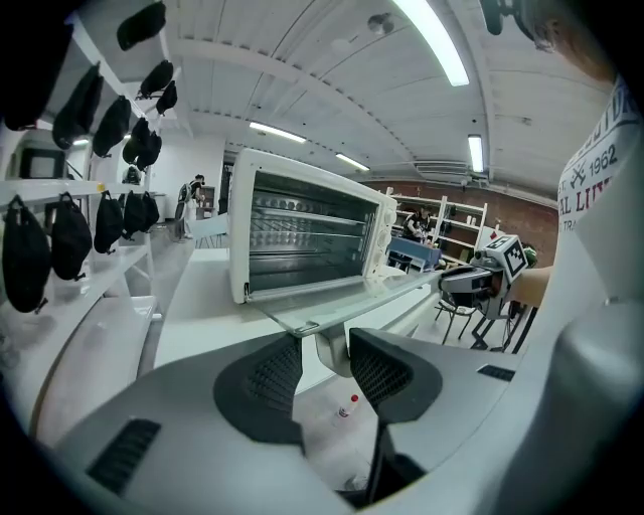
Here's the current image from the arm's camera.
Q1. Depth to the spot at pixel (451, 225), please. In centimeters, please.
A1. 286.0 centimeters.

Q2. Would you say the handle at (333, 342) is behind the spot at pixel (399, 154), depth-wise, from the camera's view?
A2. No.

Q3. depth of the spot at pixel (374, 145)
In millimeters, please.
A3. 3032 millimeters.

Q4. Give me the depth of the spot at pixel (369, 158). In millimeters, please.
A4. 3797 millimeters.

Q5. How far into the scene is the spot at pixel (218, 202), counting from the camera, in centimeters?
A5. 377.0 centimeters.

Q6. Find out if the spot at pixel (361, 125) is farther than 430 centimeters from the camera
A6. No.

